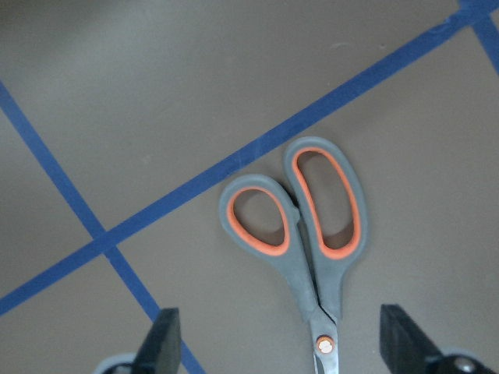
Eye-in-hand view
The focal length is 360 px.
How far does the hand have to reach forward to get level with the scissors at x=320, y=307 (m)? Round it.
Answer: 0.06 metres
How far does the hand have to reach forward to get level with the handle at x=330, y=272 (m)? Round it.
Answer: 0.05 metres
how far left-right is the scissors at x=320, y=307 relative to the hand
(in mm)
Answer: 29 millimetres to the right
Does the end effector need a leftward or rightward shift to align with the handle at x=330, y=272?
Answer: right
